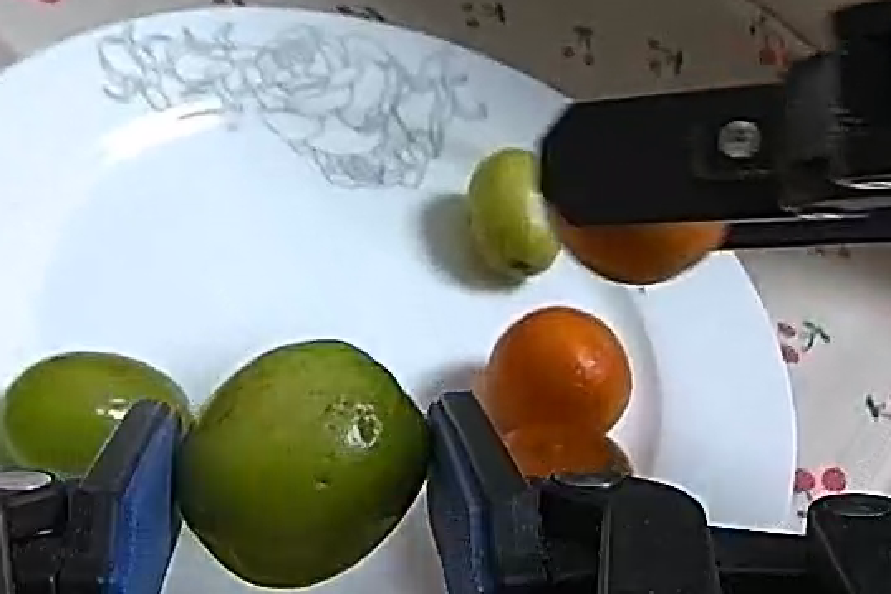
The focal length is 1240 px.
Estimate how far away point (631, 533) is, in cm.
9.4
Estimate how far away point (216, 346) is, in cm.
25.7
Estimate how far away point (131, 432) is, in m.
0.14
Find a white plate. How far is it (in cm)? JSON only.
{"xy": [196, 191], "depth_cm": 29.0}
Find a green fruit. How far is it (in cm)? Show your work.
Position in the image: (297, 469)
Edges: (206, 545), (396, 382)
Apparent size = sqrt((396 - 206)**2 + (545 - 382)**2) = 250 px
Real size ~ 3.0 cm
Depth = focal length * real size / apparent size = 1240 * 3.0 / 250 = 14.9 cm
